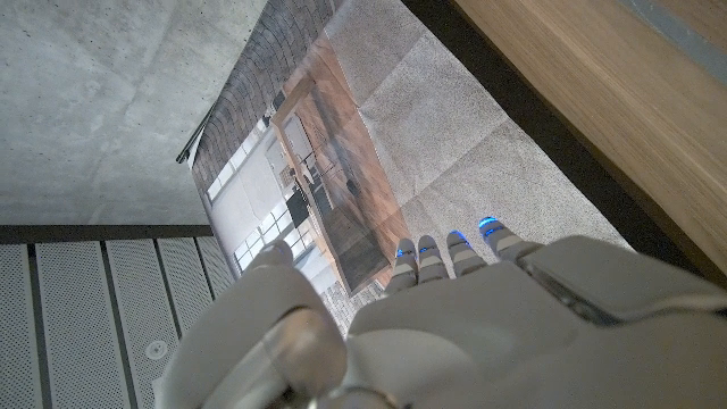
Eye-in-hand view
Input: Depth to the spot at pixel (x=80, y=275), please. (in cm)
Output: Somewhere near 105.8 centimeters.
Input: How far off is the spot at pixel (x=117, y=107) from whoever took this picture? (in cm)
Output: It's about 86.5 centimeters away.
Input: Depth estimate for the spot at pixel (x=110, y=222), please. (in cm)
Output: It's about 123.2 centimeters away.
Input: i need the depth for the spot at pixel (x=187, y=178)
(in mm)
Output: Roughly 1259 millimeters.
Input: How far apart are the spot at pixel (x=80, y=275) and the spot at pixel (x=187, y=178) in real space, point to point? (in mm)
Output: Roughly 546 millimeters.
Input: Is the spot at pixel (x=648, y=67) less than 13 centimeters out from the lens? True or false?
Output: False.
